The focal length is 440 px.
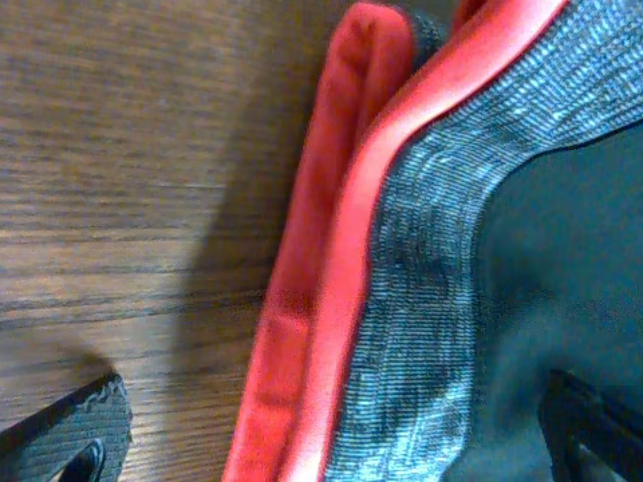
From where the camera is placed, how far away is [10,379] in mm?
92

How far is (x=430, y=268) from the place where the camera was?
100mm

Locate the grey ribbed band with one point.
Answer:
(429,280)

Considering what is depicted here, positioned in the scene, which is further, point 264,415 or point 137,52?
point 264,415

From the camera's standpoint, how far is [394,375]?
0.095 m

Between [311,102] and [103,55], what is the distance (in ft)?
0.144

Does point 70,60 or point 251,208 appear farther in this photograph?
point 251,208

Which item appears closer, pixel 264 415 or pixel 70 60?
pixel 70 60

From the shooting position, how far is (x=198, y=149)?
3.79 inches

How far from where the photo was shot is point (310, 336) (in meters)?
0.092

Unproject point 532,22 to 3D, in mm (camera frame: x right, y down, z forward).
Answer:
(32, -33, 65)

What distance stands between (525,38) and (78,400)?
0.322 feet

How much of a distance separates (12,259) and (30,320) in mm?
13

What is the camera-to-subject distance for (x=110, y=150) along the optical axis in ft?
0.293

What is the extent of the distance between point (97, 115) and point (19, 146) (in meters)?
0.015

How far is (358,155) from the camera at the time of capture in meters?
0.085

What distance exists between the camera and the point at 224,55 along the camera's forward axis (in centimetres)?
9.4

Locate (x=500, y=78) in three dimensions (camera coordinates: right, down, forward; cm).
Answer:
(3.0, -2.7, 7.1)
